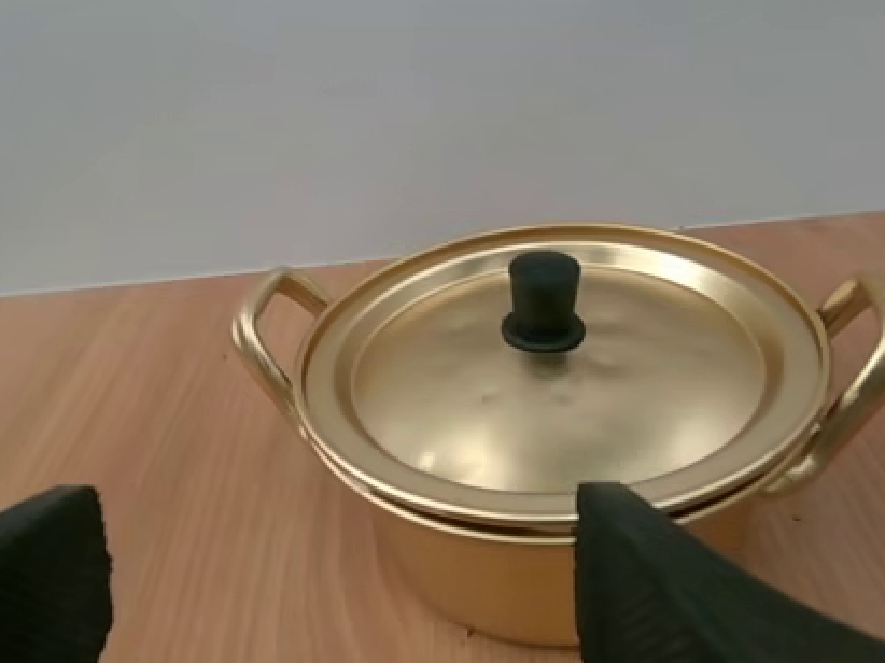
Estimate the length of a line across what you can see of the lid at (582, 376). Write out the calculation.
Physical span ≈ 16.1 cm
Endpoints: (300, 376), (827, 376)
Span in the image = 827 - 300 = 527 px
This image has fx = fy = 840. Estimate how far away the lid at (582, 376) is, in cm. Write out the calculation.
Distance = focal length · physical span / span in the image = 840 · 16.1 / 527 = 25.7 cm
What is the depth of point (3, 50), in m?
0.438
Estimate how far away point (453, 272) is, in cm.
32.6
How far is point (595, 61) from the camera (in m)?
0.441
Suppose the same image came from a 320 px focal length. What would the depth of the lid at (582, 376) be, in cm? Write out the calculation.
Distance = focal length · physical span / span in the image = 320 · 16.1 / 527 = 9.8 cm
